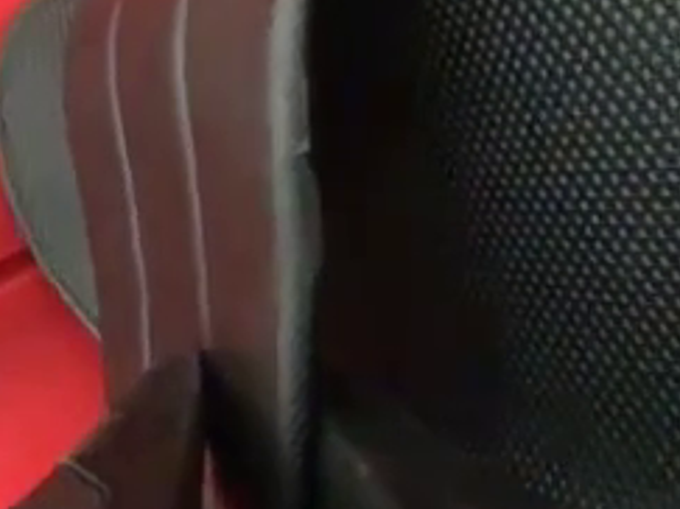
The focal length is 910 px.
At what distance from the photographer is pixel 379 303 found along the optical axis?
0.134 m

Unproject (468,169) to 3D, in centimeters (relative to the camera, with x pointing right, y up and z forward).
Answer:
(1.6, 1.2, 12.9)

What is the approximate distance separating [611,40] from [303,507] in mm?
69

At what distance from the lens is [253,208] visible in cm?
9.1

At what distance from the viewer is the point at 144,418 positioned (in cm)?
8.3

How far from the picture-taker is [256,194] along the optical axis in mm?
90

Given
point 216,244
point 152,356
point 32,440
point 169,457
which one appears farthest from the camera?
point 32,440

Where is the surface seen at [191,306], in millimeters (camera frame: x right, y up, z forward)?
(-18, -6, 109)

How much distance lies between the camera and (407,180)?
131mm

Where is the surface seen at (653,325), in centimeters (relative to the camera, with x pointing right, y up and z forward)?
(3.8, -0.9, 12.6)

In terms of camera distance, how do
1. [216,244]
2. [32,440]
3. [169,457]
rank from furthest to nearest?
[32,440], [216,244], [169,457]

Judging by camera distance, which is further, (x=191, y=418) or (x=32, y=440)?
(x=32, y=440)

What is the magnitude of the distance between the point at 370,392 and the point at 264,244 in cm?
1.9

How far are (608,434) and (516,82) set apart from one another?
48mm

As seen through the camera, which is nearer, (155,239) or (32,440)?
(155,239)

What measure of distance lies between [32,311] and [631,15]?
12.3cm

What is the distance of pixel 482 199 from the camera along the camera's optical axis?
130 millimetres

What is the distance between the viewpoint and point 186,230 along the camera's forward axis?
0.107 metres

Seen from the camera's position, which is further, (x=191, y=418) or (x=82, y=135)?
(x=82, y=135)

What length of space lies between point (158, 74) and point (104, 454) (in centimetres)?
5.2

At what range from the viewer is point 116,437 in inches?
3.09

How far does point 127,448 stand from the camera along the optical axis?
76 mm

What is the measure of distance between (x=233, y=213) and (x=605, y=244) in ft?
0.176
